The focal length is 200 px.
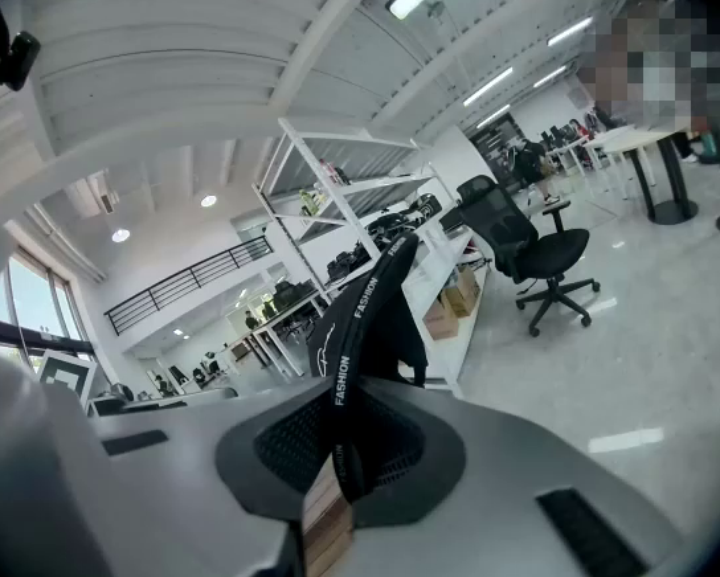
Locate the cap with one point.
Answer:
(371, 315)

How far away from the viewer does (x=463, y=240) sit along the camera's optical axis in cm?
209.9

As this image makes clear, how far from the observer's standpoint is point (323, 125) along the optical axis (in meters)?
2.01

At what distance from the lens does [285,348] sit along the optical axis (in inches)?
87.32

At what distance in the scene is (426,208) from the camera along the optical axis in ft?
6.34

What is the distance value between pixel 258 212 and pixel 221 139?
718.2 cm

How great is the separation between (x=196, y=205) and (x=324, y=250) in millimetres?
5281

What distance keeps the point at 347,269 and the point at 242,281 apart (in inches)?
256.02

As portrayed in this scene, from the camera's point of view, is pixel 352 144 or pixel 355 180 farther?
pixel 355 180

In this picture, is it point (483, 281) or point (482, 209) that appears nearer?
point (482, 209)

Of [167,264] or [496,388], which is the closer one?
[496,388]

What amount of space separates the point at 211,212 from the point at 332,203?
304.91 inches

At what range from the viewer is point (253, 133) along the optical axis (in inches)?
57.67

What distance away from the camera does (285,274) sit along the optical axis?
7754 millimetres

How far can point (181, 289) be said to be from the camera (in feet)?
16.53

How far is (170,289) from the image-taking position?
15.727 ft

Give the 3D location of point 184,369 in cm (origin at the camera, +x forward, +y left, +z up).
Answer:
(602.6, 686.0, -330.3)

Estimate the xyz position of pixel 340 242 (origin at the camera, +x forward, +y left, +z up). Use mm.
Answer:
(5657, 547, 1315)
